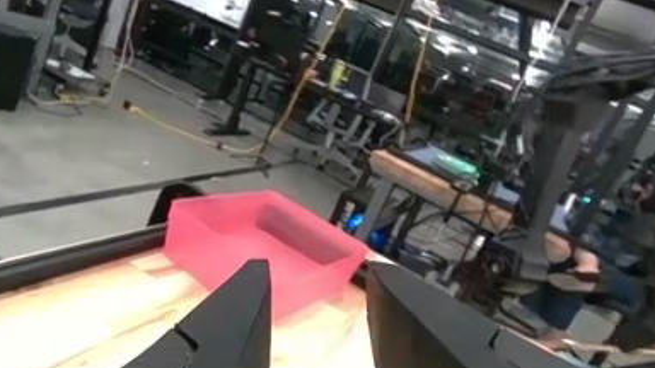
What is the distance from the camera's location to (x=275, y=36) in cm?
420.1

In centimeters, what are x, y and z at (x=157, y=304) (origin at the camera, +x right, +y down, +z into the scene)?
(-17.7, 12.5, 55.8)

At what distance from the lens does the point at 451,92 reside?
14.171 ft

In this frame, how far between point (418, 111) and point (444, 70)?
35.7 centimetres

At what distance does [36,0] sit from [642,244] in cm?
367.1

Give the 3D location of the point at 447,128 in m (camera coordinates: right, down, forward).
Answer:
(0.897, -0.422, 4.337)

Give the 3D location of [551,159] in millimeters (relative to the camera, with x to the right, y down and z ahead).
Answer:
(297, -33, 775)

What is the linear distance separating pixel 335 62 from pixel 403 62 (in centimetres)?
55.1

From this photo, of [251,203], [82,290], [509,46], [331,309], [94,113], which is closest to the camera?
[82,290]

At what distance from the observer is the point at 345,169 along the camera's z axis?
4736 millimetres

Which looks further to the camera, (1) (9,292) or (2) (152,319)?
(2) (152,319)

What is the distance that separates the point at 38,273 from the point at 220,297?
19.51 inches

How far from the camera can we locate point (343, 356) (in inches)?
24.57

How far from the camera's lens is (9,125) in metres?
2.977

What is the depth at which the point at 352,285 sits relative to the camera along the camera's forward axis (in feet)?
2.715

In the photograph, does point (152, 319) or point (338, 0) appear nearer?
point (152, 319)

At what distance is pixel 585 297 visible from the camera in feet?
7.440

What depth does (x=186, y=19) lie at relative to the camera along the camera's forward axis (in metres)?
4.846

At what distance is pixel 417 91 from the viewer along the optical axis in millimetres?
4387

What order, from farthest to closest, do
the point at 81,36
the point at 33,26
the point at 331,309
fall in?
the point at 81,36
the point at 33,26
the point at 331,309

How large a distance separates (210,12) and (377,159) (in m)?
3.201

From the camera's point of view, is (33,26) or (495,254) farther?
(33,26)

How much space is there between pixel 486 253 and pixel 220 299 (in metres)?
0.742
